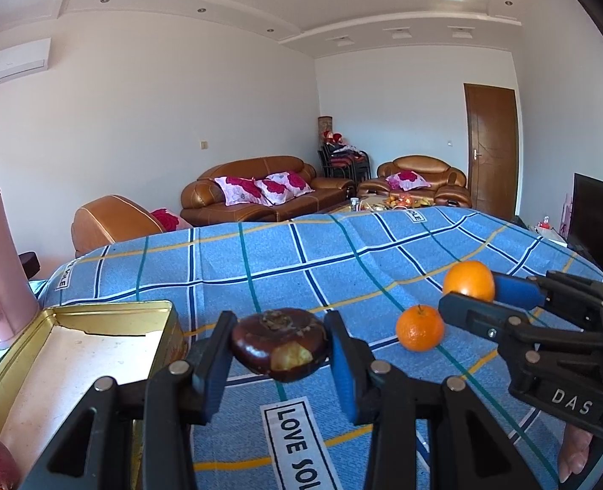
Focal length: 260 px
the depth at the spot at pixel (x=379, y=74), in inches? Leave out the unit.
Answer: 139.3
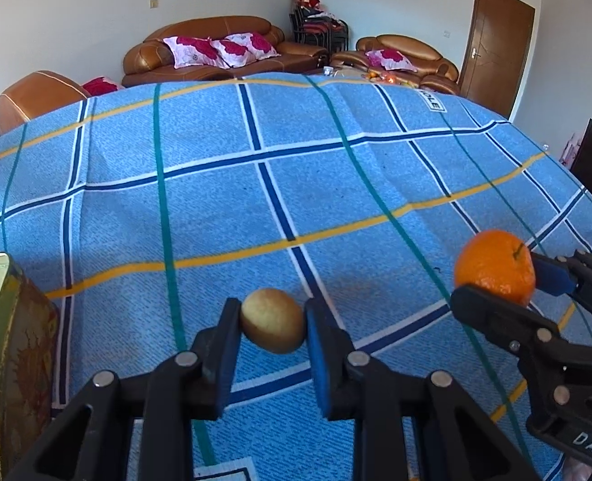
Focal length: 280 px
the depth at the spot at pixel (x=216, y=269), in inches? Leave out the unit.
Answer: 6.2
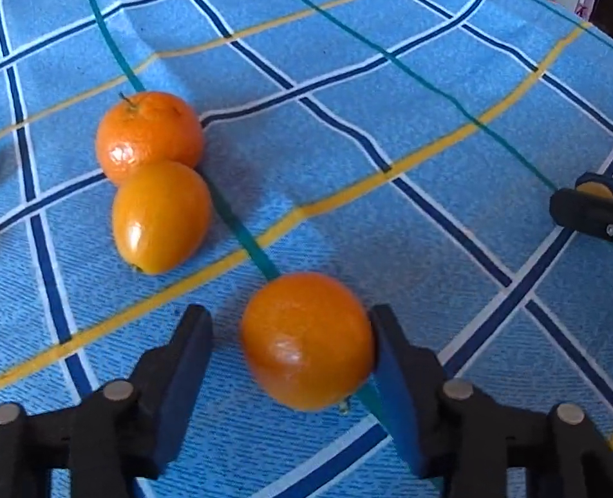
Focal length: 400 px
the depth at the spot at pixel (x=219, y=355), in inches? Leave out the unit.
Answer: 4.9
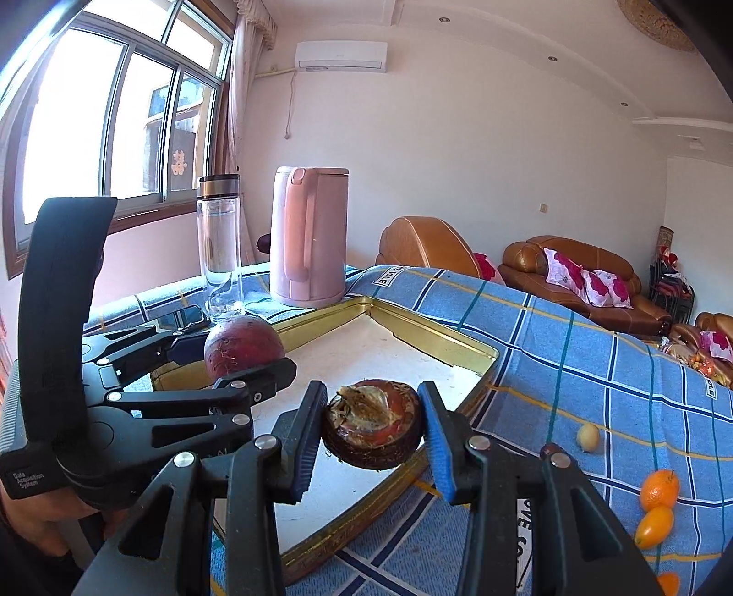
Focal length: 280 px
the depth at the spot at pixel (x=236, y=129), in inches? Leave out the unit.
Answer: 66.3
